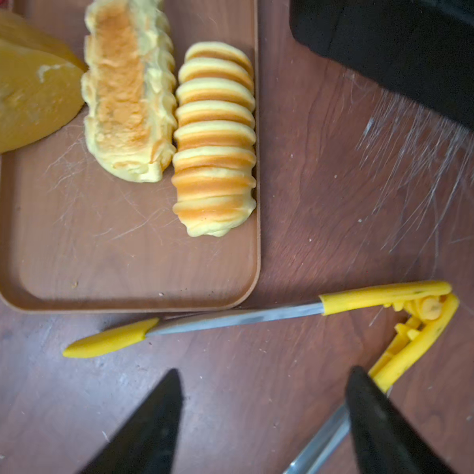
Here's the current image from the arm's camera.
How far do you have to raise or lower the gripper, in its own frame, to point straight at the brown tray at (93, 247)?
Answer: down by 0.026 m
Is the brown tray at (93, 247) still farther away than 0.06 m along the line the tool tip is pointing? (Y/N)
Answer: Y
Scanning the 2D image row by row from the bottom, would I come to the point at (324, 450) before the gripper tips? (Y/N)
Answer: Y
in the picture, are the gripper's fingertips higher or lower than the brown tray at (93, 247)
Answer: lower
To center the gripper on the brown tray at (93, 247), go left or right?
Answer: left
